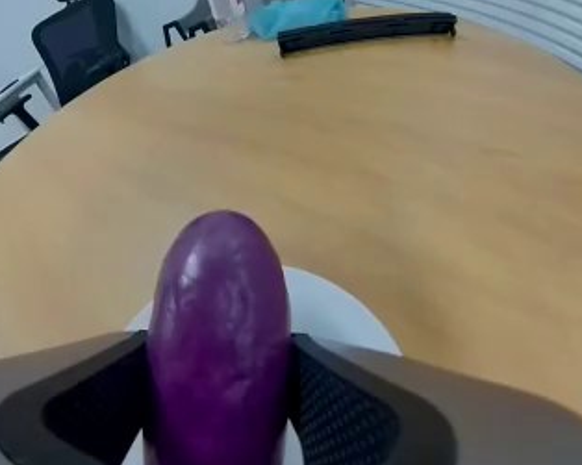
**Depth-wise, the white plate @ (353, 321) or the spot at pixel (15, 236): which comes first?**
the white plate @ (353, 321)

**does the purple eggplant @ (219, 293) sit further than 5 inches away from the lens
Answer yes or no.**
no

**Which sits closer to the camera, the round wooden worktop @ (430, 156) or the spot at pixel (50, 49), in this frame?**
the round wooden worktop @ (430, 156)

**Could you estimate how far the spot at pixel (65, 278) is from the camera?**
7 inches

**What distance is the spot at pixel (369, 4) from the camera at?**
24 inches

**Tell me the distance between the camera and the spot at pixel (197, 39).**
23 inches

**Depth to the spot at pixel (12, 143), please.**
89 inches

